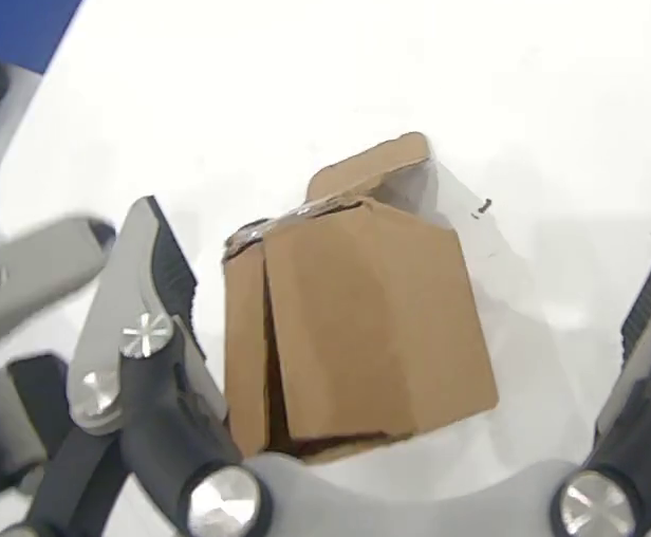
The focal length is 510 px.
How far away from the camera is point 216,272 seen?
1.094ft

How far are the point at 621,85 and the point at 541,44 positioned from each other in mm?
45

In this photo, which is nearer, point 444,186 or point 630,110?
point 630,110

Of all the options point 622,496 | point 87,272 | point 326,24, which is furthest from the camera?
point 326,24

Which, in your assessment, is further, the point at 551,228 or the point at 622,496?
the point at 551,228

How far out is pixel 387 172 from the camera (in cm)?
25.0

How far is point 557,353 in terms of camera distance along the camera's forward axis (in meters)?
0.21

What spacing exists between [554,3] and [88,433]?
10.02 inches

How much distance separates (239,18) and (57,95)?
0.757 feet

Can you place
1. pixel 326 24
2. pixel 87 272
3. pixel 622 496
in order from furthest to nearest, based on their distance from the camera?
pixel 326 24
pixel 87 272
pixel 622 496

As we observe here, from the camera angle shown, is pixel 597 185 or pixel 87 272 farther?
pixel 597 185

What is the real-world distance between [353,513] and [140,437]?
0.03m

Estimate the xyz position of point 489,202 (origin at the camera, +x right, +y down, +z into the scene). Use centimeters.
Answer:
(8.1, -3.1, 23.3)

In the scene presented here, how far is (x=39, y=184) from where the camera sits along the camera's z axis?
0.48 meters

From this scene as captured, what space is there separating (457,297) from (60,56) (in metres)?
0.48

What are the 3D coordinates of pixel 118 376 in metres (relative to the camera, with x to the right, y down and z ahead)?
(-0.031, 0.016, 0.088)

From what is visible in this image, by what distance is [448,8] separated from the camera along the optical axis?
0.843 ft

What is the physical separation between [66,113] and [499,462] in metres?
0.45

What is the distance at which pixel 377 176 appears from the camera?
25.1 centimetres

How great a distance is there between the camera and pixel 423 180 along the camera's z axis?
25.6 cm

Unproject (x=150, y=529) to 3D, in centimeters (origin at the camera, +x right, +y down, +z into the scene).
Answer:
(-9.9, 15.1, 34.5)

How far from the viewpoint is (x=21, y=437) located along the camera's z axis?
8.31 inches

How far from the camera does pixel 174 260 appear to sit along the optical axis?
11.1cm
